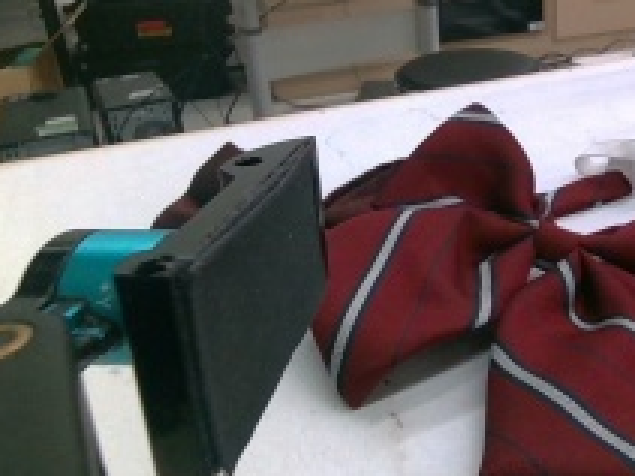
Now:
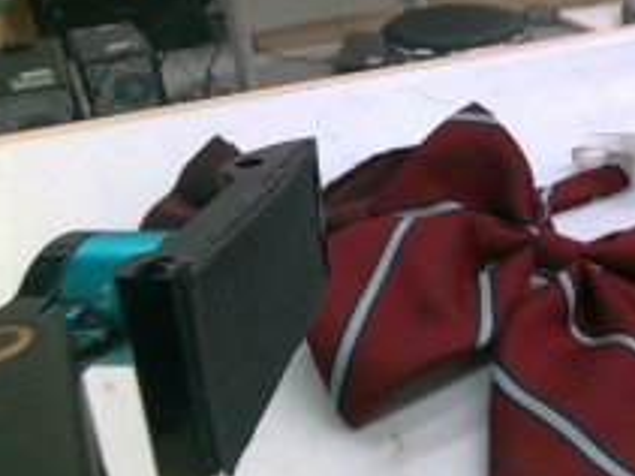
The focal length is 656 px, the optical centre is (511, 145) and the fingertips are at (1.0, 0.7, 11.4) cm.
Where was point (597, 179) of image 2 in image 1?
[599, 184]
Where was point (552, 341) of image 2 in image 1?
[550, 325]
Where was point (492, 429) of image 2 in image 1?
[489, 405]
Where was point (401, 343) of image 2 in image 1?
[400, 324]
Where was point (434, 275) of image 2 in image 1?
[434, 262]
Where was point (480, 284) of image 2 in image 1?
[479, 272]
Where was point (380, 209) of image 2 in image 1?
[382, 203]
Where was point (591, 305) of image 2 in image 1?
[590, 294]
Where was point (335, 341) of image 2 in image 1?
[336, 323]
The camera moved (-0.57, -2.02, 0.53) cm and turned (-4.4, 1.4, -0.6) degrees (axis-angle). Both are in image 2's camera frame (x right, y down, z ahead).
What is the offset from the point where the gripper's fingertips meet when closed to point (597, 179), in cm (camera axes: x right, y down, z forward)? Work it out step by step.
Match in image 1: (599, 184)
Lens distortion: small
Without the rotation = (599, 184) rotated by (4.4, -1.4, 0.6) degrees = (582, 134)
Disparity in y = 134 - 179 = -45 px
Pixels from centre = 134 - 145 = -11 px
Depth = (focal length · move down - pixels from centre · move ahead) / disparity = (656 · (-2.02) - (-11) · 0.53) / (-45) = (-1325.12 - (-5.83)) / (-45) = -1319.29 / (-45) = 29.3 cm
Right of the camera = (x - centre x) · depth / focal length = (597 - 511) · 29.3 / 656 = 3.8 cm
Down from the camera = (y - centre y) · depth / focal length = (179 - 145) · 29.3 / 656 = 1.5 cm
Offset = (right, down, depth) - fingertips = (3.8, 1.5, 29.3) - (1.0, 0.7, 11.4) = (2.8, 0.8, 17.9) cm
Would closing now pinch that exact spot? no
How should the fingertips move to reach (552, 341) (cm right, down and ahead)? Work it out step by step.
Match in image 1: (550, 325)
Lens distortion: small
Without the rotation = (550, 325) rotated by (4.4, -1.4, 0.6) degrees = (532, 272)
Disparity in y = 272 - 341 = -69 px
Pixels from centre = 272 - 145 = 127 px
Depth = (focal length · move down - pixels from centre · move ahead) / disparity = (656 · (-2.02) - 127 · 0.53) / (-69) = (-1325.12 - 67.31) / (-69) = -1392.43 / (-69) = 20.2 cm
Right of the camera = (x - centre x) · depth / focal length = (552 - 511) · 20.2 / 656 = 1.3 cm
Down from the camera = (y - centre y) · depth / focal length = (341 - 145) · 20.2 / 656 = 6.0 cm
Offset = (right, down, depth) - fingertips = (1.3, 6.0, 20.2) - (1.0, 0.7, 11.4) = (0.3, 5.3, 8.8) cm
Would closing now pinch that exact spot? no
